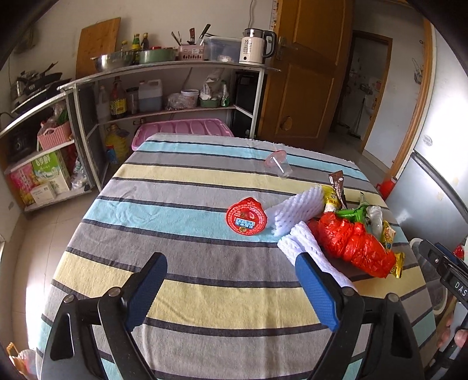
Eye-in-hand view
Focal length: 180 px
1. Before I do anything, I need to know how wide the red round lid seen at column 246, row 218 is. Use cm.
4.5 centimetres
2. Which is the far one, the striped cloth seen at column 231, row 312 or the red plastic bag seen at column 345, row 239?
the red plastic bag
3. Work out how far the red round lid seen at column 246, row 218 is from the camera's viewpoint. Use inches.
8.1 inches
